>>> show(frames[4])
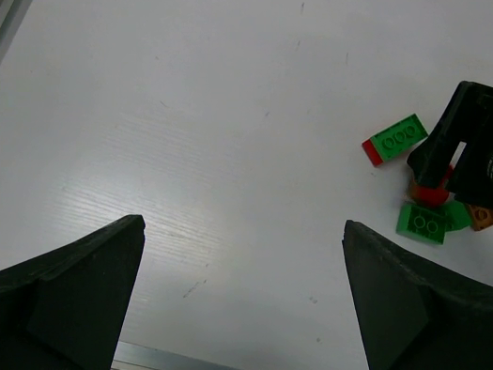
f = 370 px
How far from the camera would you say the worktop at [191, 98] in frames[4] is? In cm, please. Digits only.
41.6

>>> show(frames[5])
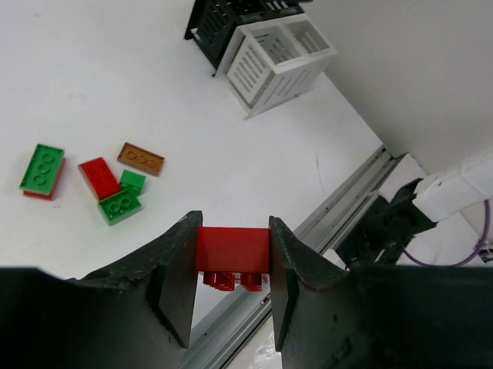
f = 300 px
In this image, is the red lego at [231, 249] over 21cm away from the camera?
No.

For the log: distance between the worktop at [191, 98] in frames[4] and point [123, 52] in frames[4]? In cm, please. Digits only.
9.2

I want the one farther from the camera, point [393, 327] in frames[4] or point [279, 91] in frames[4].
point [279, 91] in frames[4]

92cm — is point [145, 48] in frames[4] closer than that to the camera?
Yes.

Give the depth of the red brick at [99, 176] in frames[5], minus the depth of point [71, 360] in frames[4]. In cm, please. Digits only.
31.1

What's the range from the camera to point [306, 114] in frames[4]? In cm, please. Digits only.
43.3

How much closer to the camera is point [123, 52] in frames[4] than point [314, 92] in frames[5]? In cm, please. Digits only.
30.3

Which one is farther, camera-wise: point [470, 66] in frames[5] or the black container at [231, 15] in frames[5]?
point [470, 66] in frames[5]

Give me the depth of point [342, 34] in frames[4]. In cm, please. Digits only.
46.5

